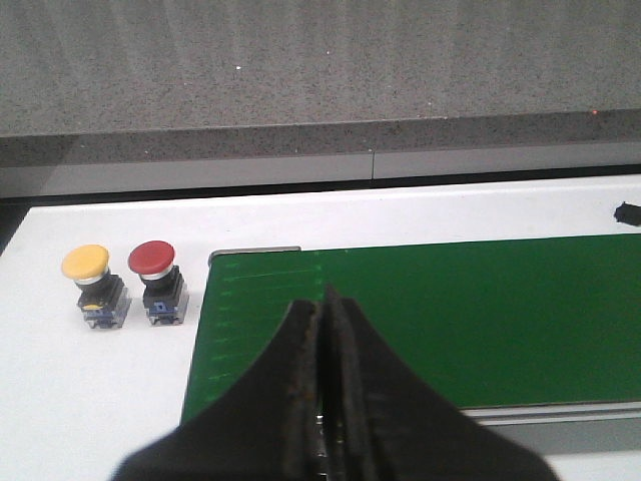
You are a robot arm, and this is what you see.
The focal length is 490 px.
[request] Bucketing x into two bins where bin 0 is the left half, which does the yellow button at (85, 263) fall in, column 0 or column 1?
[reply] Column 0
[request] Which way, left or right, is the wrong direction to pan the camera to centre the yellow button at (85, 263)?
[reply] Right
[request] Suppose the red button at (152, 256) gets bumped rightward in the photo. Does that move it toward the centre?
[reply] Yes
